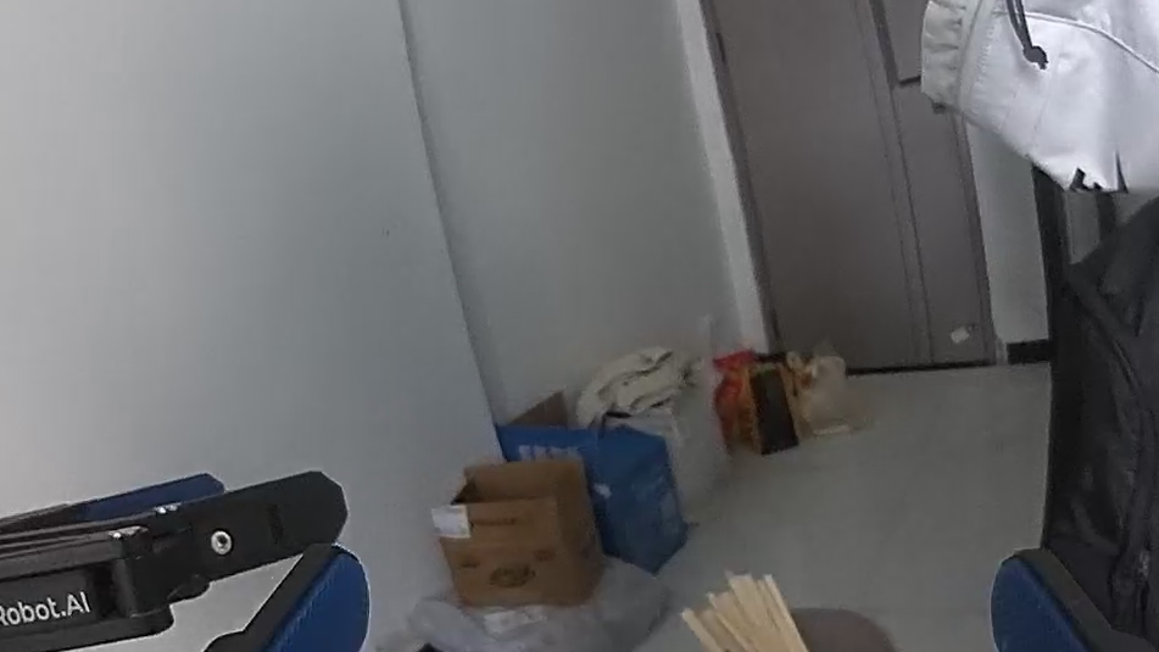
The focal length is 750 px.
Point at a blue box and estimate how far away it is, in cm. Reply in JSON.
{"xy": [633, 485], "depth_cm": 155.9}
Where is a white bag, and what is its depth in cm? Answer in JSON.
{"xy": [1120, 72], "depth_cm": 37.3}
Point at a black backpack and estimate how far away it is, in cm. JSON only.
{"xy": [1147, 419], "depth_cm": 43.3}
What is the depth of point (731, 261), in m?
2.794
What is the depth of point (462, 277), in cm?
157.0
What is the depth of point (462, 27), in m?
1.593
